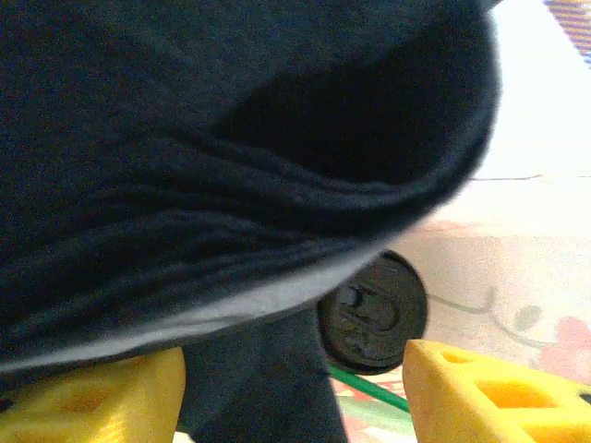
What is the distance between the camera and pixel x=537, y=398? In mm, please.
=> Approximately 66mm.
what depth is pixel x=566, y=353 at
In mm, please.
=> Approximately 391mm.
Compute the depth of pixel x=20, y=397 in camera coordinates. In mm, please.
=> Approximately 64mm.
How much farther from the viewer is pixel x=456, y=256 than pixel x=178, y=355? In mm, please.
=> Approximately 297mm.
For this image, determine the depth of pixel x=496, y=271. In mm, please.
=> Approximately 394mm.
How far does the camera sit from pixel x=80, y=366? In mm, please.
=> Approximately 71mm.
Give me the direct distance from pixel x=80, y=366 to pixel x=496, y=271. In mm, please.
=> Approximately 420mm.
